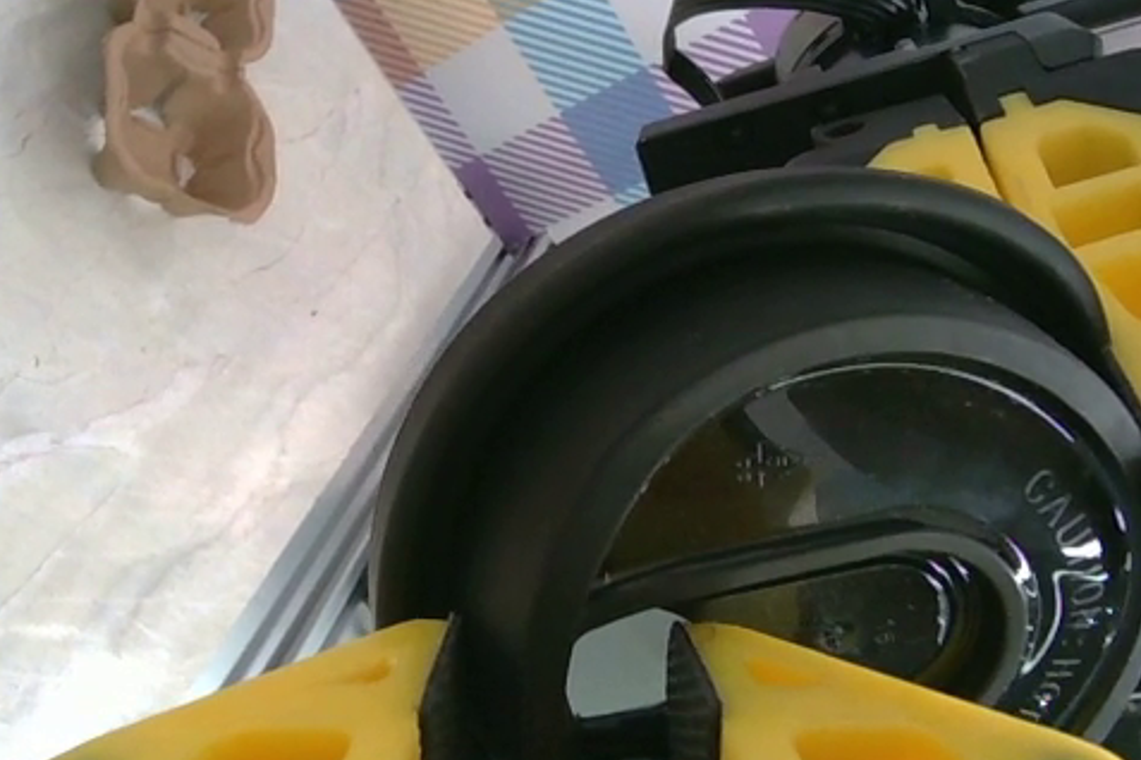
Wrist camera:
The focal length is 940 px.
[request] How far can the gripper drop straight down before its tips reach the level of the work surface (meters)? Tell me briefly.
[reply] The drop is 0.363 meters.
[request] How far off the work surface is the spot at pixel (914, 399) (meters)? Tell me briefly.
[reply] Its height is 0.400 meters.
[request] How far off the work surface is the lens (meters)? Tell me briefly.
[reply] The camera is at 0.419 meters.
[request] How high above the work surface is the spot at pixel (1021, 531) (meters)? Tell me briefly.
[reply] Its height is 0.403 meters.
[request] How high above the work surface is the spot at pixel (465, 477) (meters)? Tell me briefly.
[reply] Its height is 0.361 meters.
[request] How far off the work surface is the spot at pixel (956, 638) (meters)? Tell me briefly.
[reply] Its height is 0.393 meters.
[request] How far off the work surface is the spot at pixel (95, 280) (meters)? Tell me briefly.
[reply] Its height is 0.000 meters.
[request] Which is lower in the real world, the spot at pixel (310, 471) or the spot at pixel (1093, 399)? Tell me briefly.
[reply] It's the spot at pixel (310, 471).
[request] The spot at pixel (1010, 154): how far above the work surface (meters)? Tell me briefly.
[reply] It's 0.413 meters up.
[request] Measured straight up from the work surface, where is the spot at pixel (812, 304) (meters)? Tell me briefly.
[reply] Its height is 0.396 meters.
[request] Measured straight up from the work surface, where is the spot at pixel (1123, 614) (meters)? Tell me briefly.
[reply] It's 0.408 meters up.
